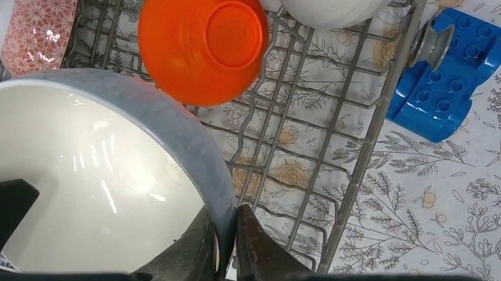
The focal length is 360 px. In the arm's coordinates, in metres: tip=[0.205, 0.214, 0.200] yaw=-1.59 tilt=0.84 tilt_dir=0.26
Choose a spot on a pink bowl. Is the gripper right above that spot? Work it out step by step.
Pink bowl: pixel (33, 3)
Going straight down, the gripper lands at: (290, 173)
Gap right in the picture ≈ -0.199 m
Gap up in the picture ≈ 0.145 m
Picture right, in the arm's axes = (cos(yaw), sin(yaw)) = (cos(-1.59), sin(-1.59)) = (-0.019, -1.000)
Picture up, in the arm's axes = (-sin(yaw), cos(yaw)) = (1.000, -0.019)
Move = gap right × picture right + gap up × picture up = -0.199 × (-0.019, -1.000) + 0.145 × (1.000, -0.019) = (0.149, 0.196) m
Goal = tip + move = (0.205, 0.214) + (0.149, 0.196) = (0.354, 0.410) m
Length of the move = √(0.149² + 0.196²) = 0.246 m
Lined up (within 0.02 m)? 0.246 ≥ 0.02, so no
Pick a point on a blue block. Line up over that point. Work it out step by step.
Blue block: pixel (431, 101)
Going straight down, the gripper lands at: (290, 173)
Gap right in the picture ≈ 0.109 m
Gap up in the picture ≈ 0.059 m
Picture right, in the arm's axes = (cos(yaw), sin(yaw)) = (cos(-1.59), sin(-1.59)) = (-0.019, -1.000)
Picture up, in the arm's axes = (-sin(yaw), cos(yaw)) = (1.000, -0.019)
Move = gap right × picture right + gap up × picture up = 0.109 × (-0.019, -1.000) + 0.059 × (1.000, -0.019) = (0.057, -0.110) m
Goal = tip + move = (0.205, 0.214) + (0.057, -0.110) = (0.262, 0.104) m
Length of the move = √(0.057² + (-0.110)²) = 0.124 m
Lined up before moving (within 0.02 m)? 0.124 ≥ 0.02, so no
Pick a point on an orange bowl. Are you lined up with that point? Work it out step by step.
Orange bowl: pixel (202, 22)
Going straight down, the gripper lands at: (290, 173)
Gap right in the picture ≈ -0.048 m
Gap up in the picture ≈ 0.112 m
Picture right, in the arm's axes = (cos(yaw), sin(yaw)) = (cos(-1.59), sin(-1.59)) = (-0.019, -1.000)
Picture up, in the arm's axes = (-sin(yaw), cos(yaw)) = (1.000, -0.019)
Move = gap right × picture right + gap up × picture up = -0.048 × (-0.019, -1.000) + 0.112 × (1.000, -0.019) = (0.113, 0.046) m
Goal = tip + move = (0.205, 0.214) + (0.113, 0.046) = (0.318, 0.260) m
Length of the move = √(0.113² + 0.046²) = 0.122 m
Lined up (within 0.02 m)? 0.122 ≥ 0.02, so no
